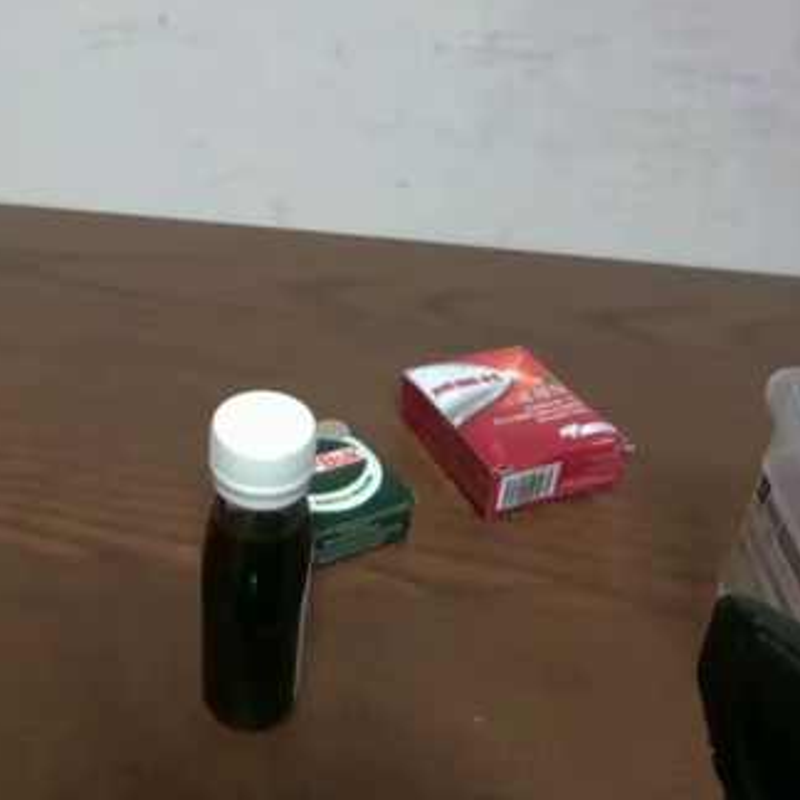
1. What's the straight-line gap from fingertip to the dark green Zam-Buk ointment box at 359,500?
230 millimeters
2. What's the straight-line gap from fingertip to the red box at 519,440?
275 millimeters
3. What's the straight-line gap from fingertip to the small dark bottle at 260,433?
120 millimeters
